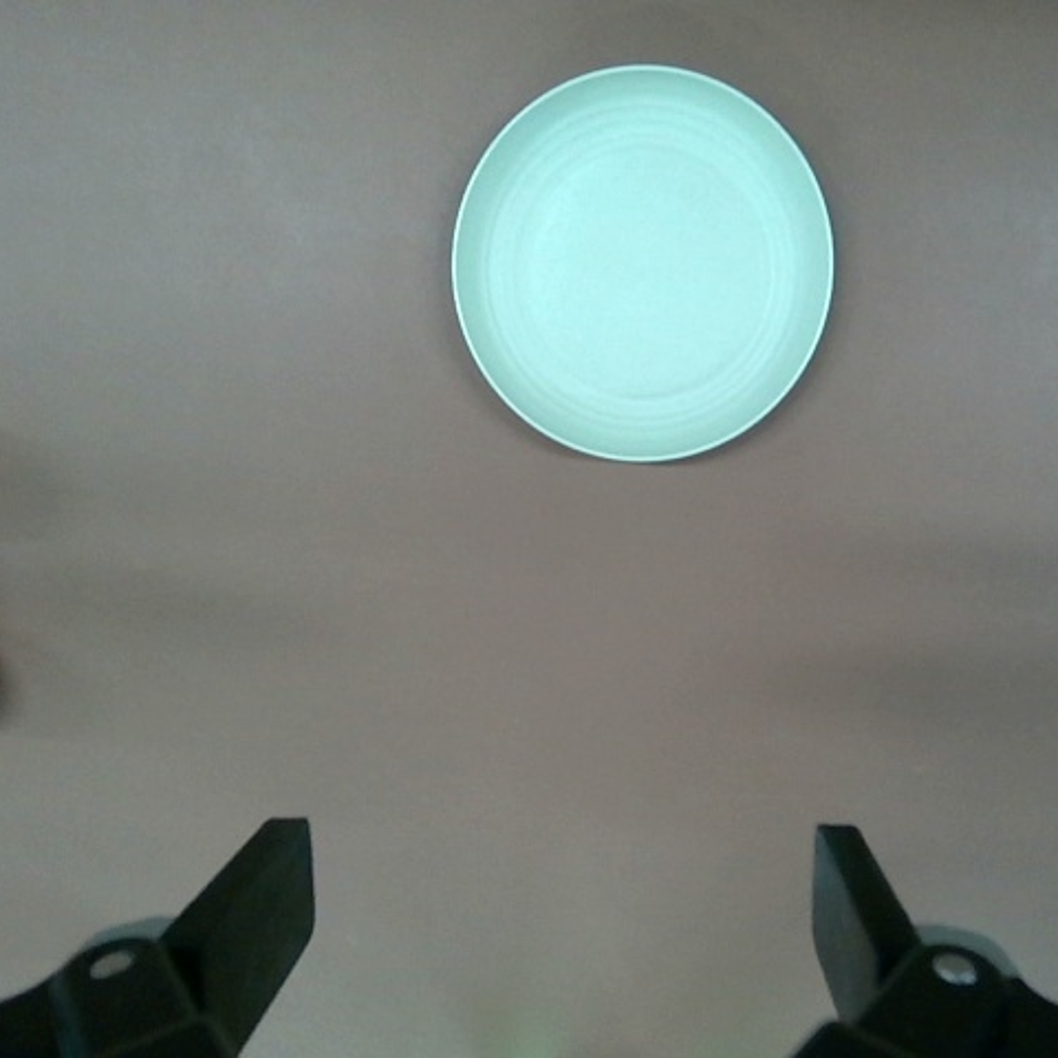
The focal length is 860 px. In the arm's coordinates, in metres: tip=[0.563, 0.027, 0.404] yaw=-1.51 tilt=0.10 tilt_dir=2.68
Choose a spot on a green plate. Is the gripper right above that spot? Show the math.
Green plate: at (644, 258)
Spot straight below the gripper: (634, 500)
Offset right in the image ~ 0.007 m
Offset up in the image ~ 0.152 m
Image right, in the arm's axes = (cos(yaw), sin(yaw)) = (cos(-1.51), sin(-1.51)) = (0.061, -0.998)
Image up, in the arm's axes = (-sin(yaw), cos(yaw)) = (0.998, 0.061)
Move = offset right * image right + offset up * image up = 0.007 * (0.061, -0.998) + 0.152 * (0.998, 0.061) = (0.152, 0.002) m
Goal = tip + move = (0.563, 0.027) + (0.152, 0.002) = (0.715, 0.029) m
Length of the move = sqrt(0.152**2 + 0.002**2) = 0.152 m
Lined up (within 0.02 m)? 0.152 >= 0.02, so no
